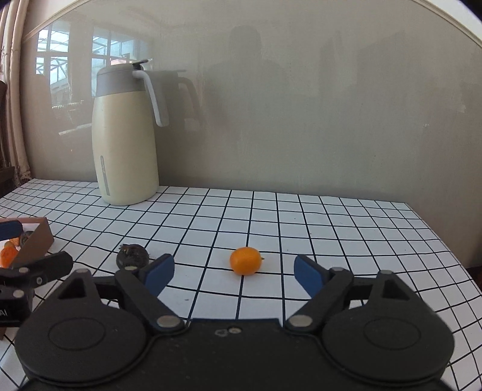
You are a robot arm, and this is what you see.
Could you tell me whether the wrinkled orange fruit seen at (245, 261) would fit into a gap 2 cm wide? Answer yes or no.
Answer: no
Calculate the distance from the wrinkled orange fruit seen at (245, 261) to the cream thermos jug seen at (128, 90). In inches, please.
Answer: 13.4 in
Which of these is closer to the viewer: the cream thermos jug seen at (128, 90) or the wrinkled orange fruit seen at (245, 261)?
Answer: the wrinkled orange fruit
